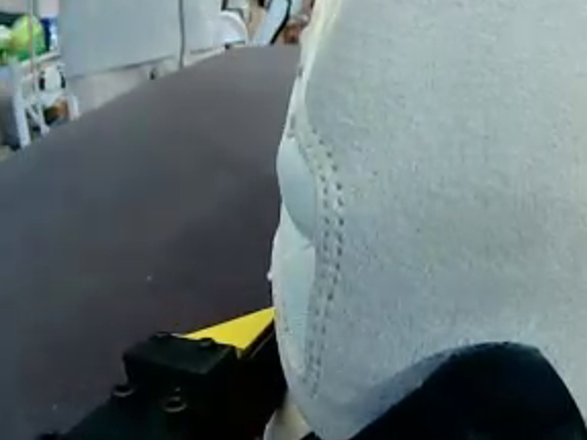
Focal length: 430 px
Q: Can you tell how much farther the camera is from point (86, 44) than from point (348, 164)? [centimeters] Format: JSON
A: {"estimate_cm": 72.9}
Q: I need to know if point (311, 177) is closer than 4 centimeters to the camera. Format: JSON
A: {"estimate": false}
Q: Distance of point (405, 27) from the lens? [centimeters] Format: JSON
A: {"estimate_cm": 5.5}
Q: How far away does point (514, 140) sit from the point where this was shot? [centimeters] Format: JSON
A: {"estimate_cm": 5.2}
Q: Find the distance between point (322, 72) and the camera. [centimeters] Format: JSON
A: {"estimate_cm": 6.2}
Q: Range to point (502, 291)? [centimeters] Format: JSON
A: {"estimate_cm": 5.6}
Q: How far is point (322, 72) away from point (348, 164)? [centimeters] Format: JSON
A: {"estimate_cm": 1.5}
